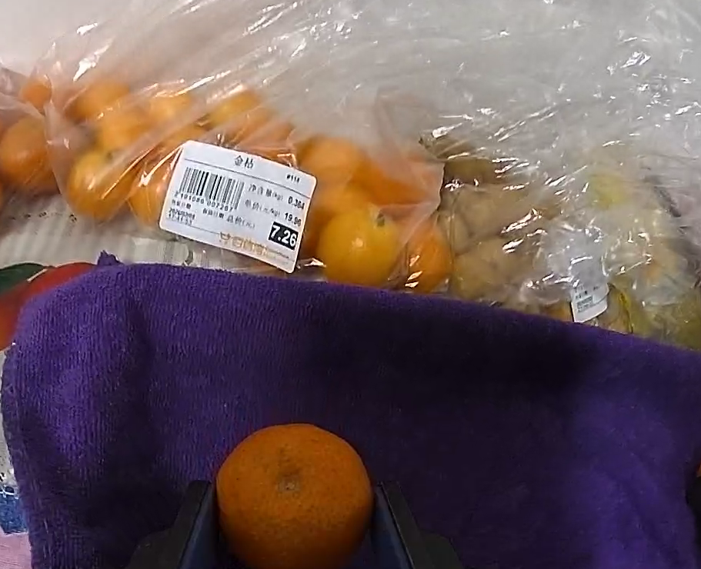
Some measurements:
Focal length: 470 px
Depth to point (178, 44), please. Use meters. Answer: ~0.159 meters
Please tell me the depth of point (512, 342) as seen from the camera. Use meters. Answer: ~0.158 meters
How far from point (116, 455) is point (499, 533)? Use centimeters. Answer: ~12.2 centimeters
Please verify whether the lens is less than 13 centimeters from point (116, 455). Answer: Yes
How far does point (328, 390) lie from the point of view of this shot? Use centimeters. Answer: ~13.9 centimeters
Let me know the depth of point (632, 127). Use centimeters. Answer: ~19.5 centimeters
